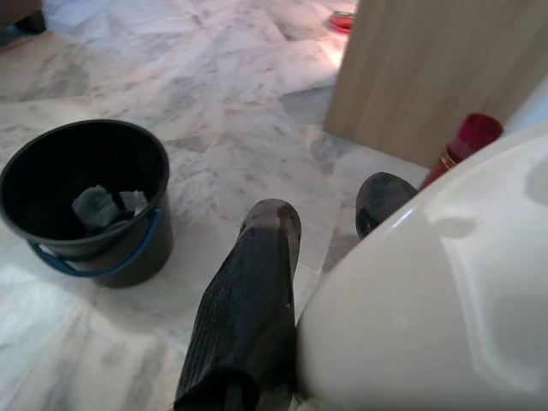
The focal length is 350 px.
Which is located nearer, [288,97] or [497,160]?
[497,160]

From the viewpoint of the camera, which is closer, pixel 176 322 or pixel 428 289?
pixel 428 289

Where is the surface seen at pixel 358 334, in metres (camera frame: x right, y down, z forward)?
(0.021, 0.032, 0.084)

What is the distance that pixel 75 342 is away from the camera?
0.73 m

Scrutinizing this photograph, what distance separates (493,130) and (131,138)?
82.3 centimetres

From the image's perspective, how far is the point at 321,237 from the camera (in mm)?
925

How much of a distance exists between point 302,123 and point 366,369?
3.751ft

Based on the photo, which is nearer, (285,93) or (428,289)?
(428,289)

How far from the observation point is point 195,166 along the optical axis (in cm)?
103.0

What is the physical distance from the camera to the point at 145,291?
810mm

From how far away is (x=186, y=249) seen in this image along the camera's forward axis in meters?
0.88

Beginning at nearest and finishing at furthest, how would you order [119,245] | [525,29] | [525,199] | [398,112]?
[525,199]
[119,245]
[525,29]
[398,112]

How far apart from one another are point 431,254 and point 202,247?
840 mm

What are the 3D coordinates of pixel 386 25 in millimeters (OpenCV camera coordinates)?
(287, -443, 863)

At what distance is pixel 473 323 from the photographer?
0.230 ft

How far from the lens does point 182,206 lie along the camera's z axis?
944mm

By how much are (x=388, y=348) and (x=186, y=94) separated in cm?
125.6

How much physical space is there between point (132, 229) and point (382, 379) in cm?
58.5

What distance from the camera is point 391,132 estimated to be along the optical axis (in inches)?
42.13

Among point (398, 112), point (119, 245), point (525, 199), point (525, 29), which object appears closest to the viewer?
point (525, 199)

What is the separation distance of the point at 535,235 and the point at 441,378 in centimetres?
3.5

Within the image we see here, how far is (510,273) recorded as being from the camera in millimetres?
68

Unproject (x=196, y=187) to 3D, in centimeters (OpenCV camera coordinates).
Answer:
(-21.7, -3.8, 98.4)
